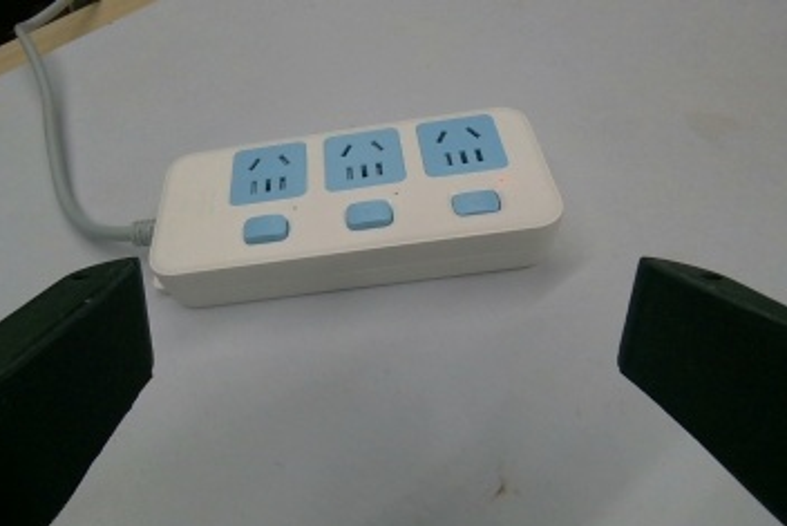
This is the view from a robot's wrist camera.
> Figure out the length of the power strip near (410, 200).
0.164 m
